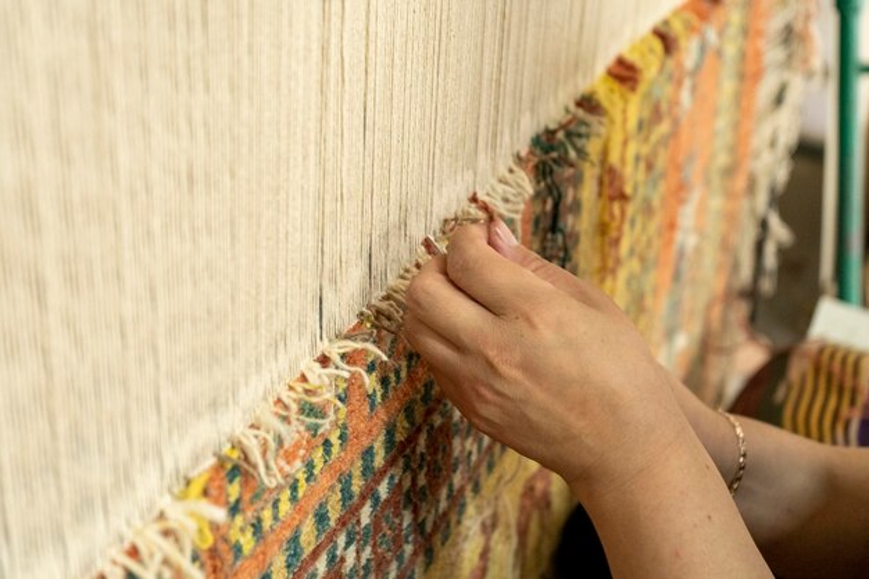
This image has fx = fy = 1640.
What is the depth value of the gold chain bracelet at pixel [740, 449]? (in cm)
83.4 centimetres
